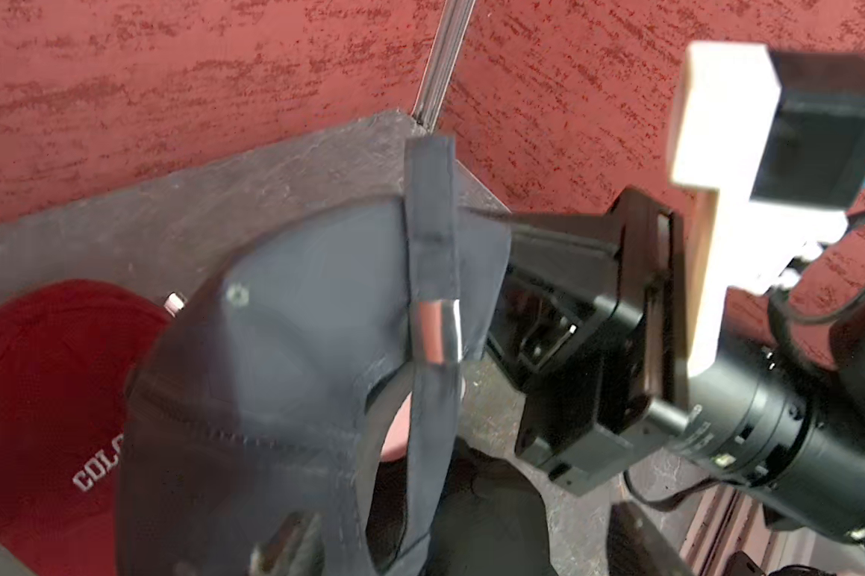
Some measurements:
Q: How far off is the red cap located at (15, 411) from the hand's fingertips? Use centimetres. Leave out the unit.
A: 38.0
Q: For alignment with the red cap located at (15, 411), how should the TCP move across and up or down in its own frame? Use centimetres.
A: left 29.5, then down 15.2
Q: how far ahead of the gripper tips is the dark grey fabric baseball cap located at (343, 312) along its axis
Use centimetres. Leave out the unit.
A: 6.7
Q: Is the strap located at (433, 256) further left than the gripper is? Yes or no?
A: yes
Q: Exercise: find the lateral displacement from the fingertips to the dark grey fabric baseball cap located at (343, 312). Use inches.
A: left 1.5
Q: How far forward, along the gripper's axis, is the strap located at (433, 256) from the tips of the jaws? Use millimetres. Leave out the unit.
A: 85
